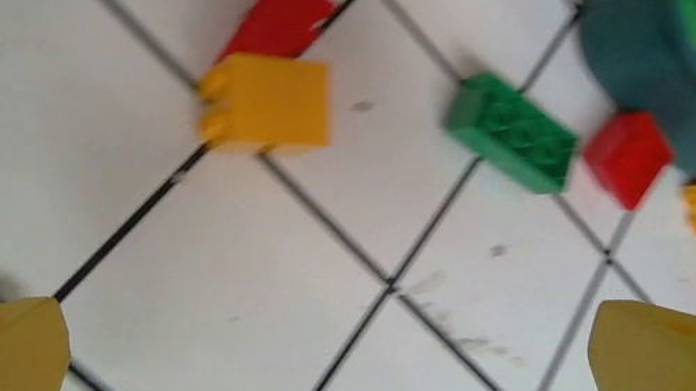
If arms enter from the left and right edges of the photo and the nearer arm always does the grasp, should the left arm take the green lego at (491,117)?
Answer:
No.
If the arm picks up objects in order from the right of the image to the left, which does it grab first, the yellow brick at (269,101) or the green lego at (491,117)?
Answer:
The green lego.
